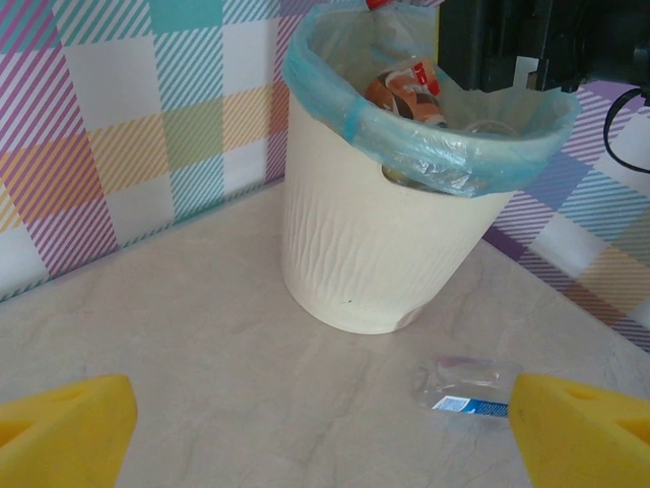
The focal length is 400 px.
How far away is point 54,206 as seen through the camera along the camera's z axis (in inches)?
17.50

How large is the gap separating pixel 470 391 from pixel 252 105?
464 mm

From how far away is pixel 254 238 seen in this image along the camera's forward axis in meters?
0.585

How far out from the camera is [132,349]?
439mm

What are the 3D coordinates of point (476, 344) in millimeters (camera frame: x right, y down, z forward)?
(208, 130, 523)

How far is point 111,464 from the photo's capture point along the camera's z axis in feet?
0.275

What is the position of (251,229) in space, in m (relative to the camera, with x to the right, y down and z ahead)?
(-0.101, -0.024, 0.597)

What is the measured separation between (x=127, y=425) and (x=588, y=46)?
268mm

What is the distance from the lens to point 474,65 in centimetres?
23.7

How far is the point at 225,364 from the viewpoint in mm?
445

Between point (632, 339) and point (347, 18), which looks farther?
point (632, 339)

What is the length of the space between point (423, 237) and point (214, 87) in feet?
1.090

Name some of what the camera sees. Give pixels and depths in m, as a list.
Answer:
- bin [366,244]: 0.378 m

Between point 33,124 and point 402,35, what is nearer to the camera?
point 33,124

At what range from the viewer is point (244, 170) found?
0.641 meters

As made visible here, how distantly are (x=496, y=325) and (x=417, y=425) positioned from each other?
199 mm

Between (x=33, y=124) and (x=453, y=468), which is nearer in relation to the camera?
(x=33, y=124)

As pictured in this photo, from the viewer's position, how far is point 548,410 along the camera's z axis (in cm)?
7.9
